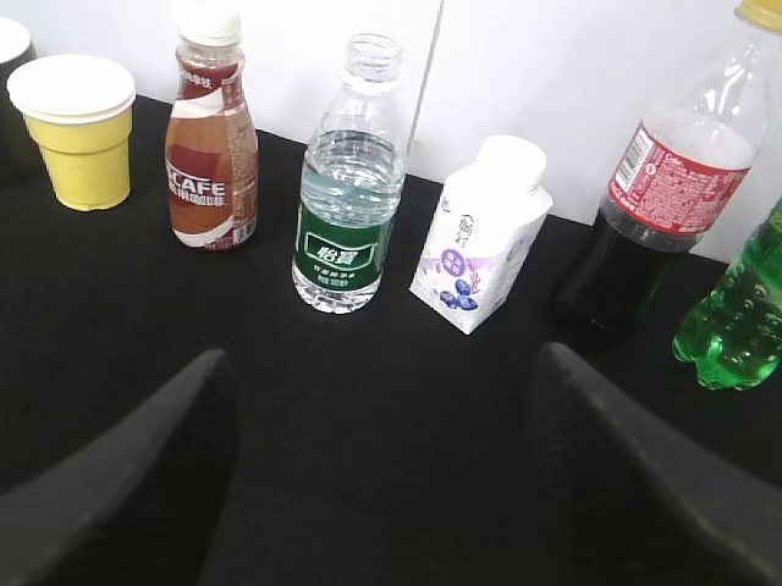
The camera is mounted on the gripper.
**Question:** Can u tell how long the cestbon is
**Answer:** 166 mm

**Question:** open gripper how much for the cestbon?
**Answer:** 58 mm

